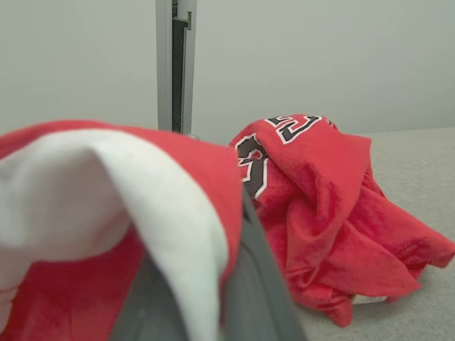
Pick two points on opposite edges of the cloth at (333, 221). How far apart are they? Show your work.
Real span ≈ 16.5 cm
Opposite edges: (252, 123), (397, 298)
Span in the image = √((397 - 252)² + (298 - 123)²) = 227 px
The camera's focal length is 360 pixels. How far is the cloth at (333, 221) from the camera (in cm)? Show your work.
Distance = focal length · real span / span in the image = 360 · 16.5 / 227 = 26.2 cm
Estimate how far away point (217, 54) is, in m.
0.735
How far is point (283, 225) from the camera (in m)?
0.276
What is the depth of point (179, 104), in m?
0.774
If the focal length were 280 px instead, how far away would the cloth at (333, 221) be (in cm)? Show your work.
Distance = focal length · real span / span in the image = 280 · 16.5 / 227 = 20.4 cm
